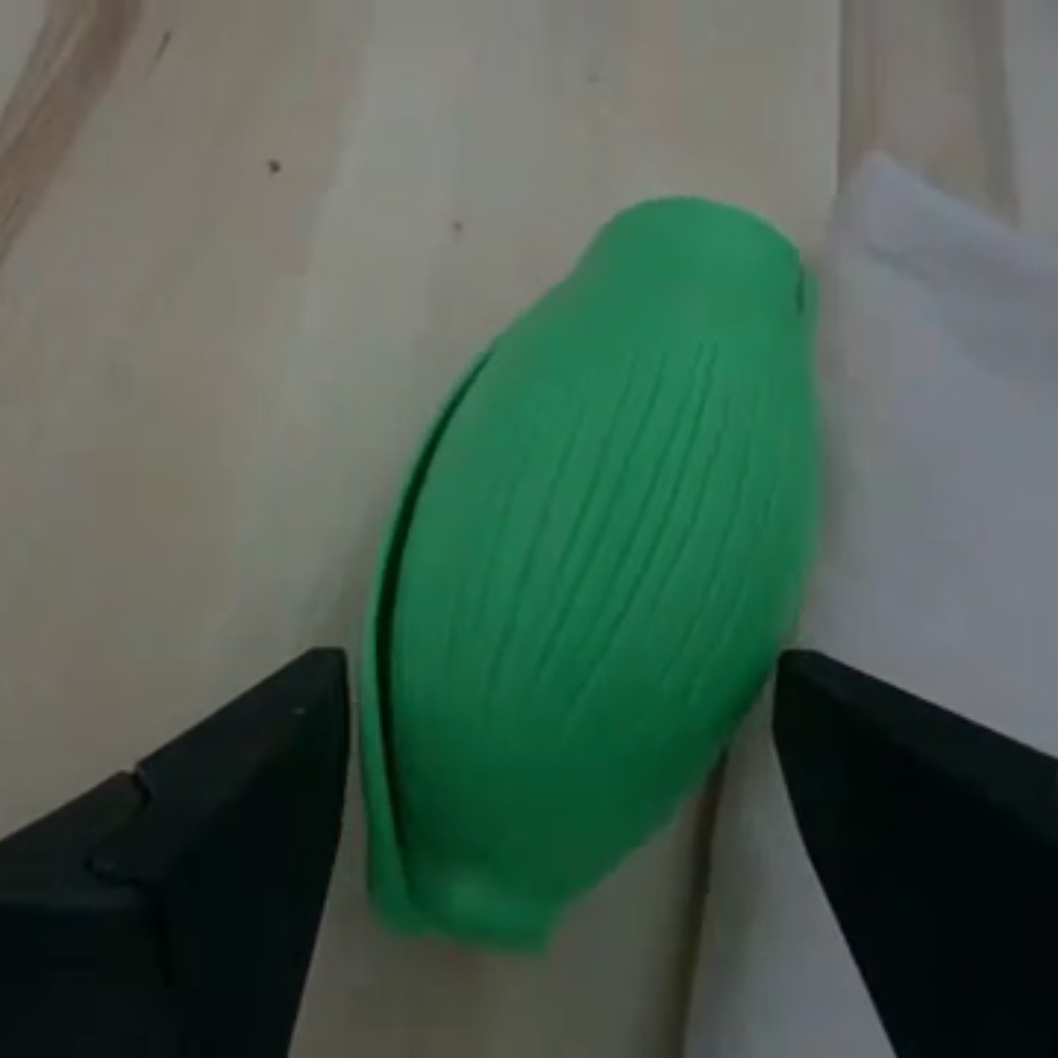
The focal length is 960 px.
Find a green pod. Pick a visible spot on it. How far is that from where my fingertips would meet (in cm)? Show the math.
Where the fingertips would meet: at (565, 705), depth ≈ 11.0 cm
Green pod: at (603, 524), depth ≈ 9.5 cm
Ahead = object depth - fingertip depth = 9.5 - 11.0 = -1.5 cm
Right of the fingertips ≈ 0.3 cm
Down from the fingertips ≈ -2.0 cm
Straight-line distance = sqrt(ahead^2 + right^2 + down^2) = sqrt((-1.5)^2 + 0.3^2 + (-2.0)^2) = 2.5 cm
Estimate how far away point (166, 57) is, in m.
0.152
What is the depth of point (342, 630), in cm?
12.7
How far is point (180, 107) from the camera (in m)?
0.150
